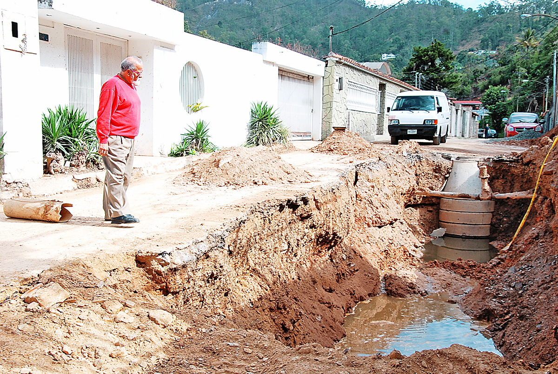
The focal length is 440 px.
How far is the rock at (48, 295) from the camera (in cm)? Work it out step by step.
Endpoints: (25, 302), (62, 287)
Physical span ≈ 26.9 cm
Span in the image = √((62 − 25)² + (302 − 287)²) = 40 px
Depth = focal length × physical span ÷ span in the image = 440 × 26.9 ÷ 40 = 295.9 cm
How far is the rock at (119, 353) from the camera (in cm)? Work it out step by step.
Endpoints: (109, 354), (127, 352)
Physical span ≈ 11.2 cm
Span in the image = √((127 − 109)² + (354 − 352)²) = 18 px
Depth = focal length × physical span ÷ span in the image = 440 × 11.2 ÷ 18 = 273.8 cm
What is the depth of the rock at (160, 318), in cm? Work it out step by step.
Endpoints: (148, 311), (173, 320)
Physical span ≈ 19.0 cm
Span in the image = √((173 − 148)² + (320 − 311)²) = 27 px
Depth = focal length × physical span ÷ span in the image = 440 × 19.0 ÷ 27 = 309.6 cm
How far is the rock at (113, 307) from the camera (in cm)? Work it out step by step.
Endpoints: (101, 306), (123, 306)
Physical span ≈ 15.2 cm
Span in the image = 123 − 101 = 22 px
Depth = focal length × physical span ÷ span in the image = 440 × 15.2 ÷ 22 = 304.0 cm
